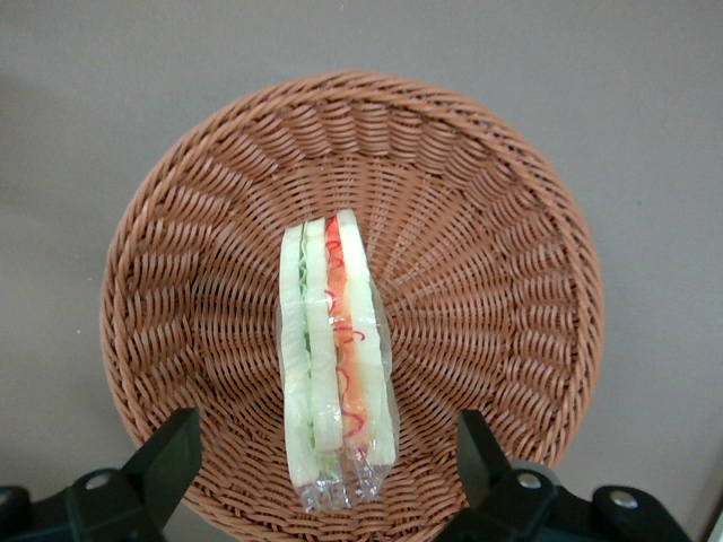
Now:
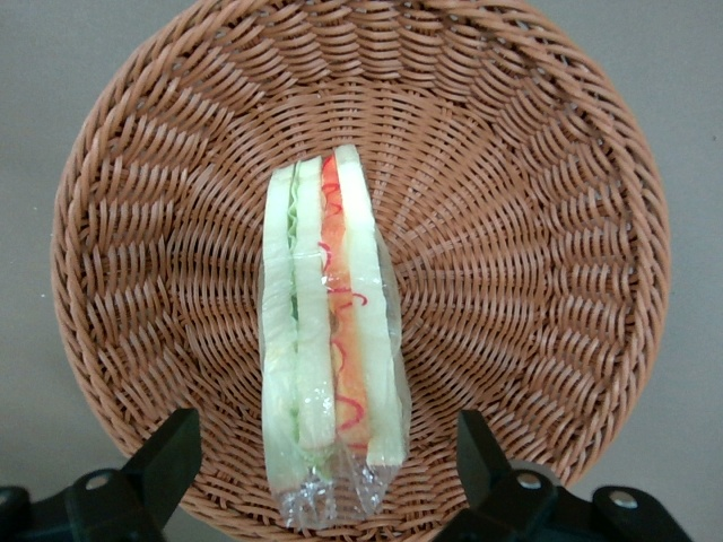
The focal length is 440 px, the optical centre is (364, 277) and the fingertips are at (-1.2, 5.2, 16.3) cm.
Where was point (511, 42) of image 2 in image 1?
[474, 136]
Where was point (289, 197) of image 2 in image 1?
[300, 252]
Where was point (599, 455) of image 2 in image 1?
[554, 464]
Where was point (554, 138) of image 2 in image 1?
[510, 205]
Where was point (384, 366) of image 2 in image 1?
[379, 388]
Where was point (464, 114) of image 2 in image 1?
[440, 184]
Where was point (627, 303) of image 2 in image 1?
[572, 337]
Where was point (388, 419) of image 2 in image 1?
[383, 429]
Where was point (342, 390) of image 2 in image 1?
[347, 407]
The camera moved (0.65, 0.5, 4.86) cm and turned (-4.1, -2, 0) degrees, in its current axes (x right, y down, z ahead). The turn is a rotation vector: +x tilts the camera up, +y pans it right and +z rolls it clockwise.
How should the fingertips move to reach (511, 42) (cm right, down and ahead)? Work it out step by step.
Match in image 1: (474, 136)
Lens distortion: small
Corrected for the turn = (474, 136) rotated by (4.1, 2, 0) degrees = (494, 99)
Parallax in y = 99 - 42 = 57 px
Pixels from centre = 99 - 277 = -178 px
Depth = (focal length * move down - pixels from centre * move ahead) / parallax = (440 * 0.5 - (-178) * 4.86) / 57 = (220 - (-865.08)) / 57 = 1085.08 / 57 = 19.0 cm
Right of the camera = (x - centre x) * depth / focal length = (511 - 364) * 19.0 / 440 = 6.3 cm
Down from the camera = (y - centre y) * depth / focal length = (42 - 277) * 19.0 / 440 = -10.1 cm
From the fingertips = (right, down, depth) - fingertips = (6.3, -10.1, 19.0) - (-1.2, 5.2, 16.3) = (7.5, -15.3, 2.7) cm
Between the fingers? no
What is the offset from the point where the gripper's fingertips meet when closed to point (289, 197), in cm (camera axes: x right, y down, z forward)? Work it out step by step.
Match in image 1: (300, 252)
Lens distortion: small
Corrected for the turn = (300, 252) rotated by (4.1, 2, 0) degrees = (315, 220)
Parallax in x = 315 - 289 = 26 px
Pixels from centre = 315 - 364 = -49 px
Depth = (focal length * move right - pixels from centre * move ahead) / parallax = (440 * 0.65 - (-49) * 4.86) / 26 = (286 - (-238.14)) / 26 = 524.14 / 26 = 20.2 cm
Right of the camera = (x - centre x) * depth / focal length = (289 - 364) * 20.2 / 440 = -3.4 cm
Down from the camera = (y - centre y) * depth / focal length = (197 - 277) * 20.2 / 440 = -3.7 cm
From the fingertips = (right, down, depth) - fingertips = (-3.4, -3.7, 20.2) - (-1.2, 5.2, 16.3) = (-2.2, -8.9, 3.9) cm
Between the fingers? no
